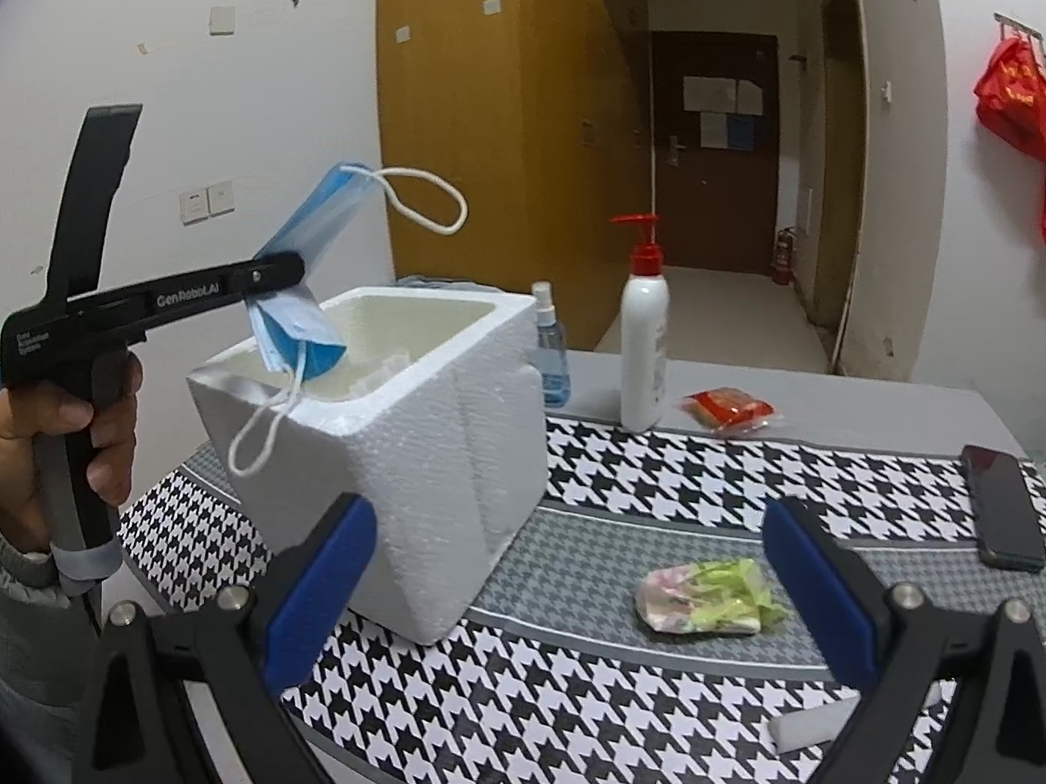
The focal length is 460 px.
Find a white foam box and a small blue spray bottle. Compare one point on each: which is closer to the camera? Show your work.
White foam box: at (443, 448), depth ≈ 22.1 cm
Small blue spray bottle: at (552, 345), depth ≈ 47.4 cm
Comparison: 22.1 < 47.4
Closer: white foam box
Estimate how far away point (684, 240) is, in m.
3.774
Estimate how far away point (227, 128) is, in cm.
88.1
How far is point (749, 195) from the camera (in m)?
3.424
